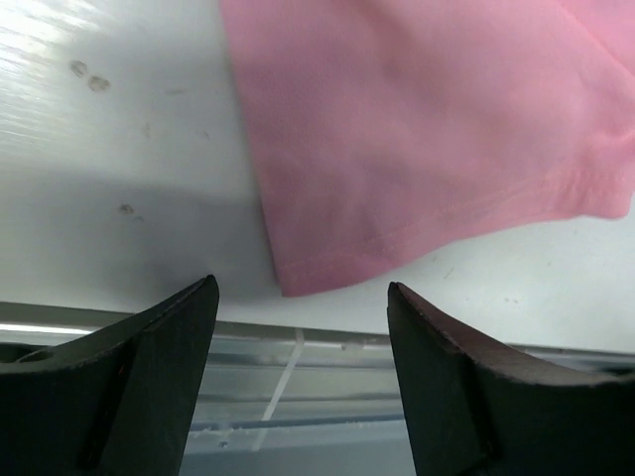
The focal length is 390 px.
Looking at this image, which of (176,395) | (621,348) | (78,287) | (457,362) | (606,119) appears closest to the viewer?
(457,362)

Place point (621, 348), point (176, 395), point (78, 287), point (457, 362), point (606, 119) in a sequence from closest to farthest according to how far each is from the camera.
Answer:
point (457, 362) < point (176, 395) < point (78, 287) < point (606, 119) < point (621, 348)

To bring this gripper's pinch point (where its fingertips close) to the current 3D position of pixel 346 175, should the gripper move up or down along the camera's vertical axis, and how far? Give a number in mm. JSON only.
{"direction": "up", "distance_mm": 41}

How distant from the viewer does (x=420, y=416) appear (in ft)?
0.327

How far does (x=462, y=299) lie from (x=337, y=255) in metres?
0.084

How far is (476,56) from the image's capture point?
12.5 centimetres

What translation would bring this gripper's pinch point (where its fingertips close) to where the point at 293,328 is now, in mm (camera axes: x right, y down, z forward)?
(-5, 23, 30)

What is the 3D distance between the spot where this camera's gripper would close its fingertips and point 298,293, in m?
0.016

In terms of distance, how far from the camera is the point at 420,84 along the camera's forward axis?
0.126 meters

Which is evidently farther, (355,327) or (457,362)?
(355,327)

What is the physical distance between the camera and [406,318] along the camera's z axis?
116 mm

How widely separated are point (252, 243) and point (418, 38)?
88mm

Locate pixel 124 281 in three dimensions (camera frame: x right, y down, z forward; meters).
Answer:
(-0.069, 0.015, 0.139)

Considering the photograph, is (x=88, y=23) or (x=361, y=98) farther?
(x=361, y=98)

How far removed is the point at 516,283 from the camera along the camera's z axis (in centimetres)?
20.8

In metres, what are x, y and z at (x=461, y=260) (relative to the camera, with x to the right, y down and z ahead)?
(0.069, 0.009, 0.184)

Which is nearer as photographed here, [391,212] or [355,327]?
[391,212]

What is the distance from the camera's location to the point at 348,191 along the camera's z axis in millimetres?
143

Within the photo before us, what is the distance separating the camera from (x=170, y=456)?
0.339 feet

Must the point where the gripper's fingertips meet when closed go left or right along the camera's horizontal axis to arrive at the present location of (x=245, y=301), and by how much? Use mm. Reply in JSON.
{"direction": "left", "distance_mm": 23}

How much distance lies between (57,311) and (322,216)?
0.103 meters

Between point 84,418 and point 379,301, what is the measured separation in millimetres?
138

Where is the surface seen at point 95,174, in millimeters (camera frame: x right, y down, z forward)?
(-65, -20, 114)

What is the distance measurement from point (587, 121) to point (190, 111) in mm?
153

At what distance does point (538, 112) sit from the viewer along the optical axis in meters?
0.145

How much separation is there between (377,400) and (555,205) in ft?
0.488

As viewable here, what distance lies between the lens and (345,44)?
11.2 cm
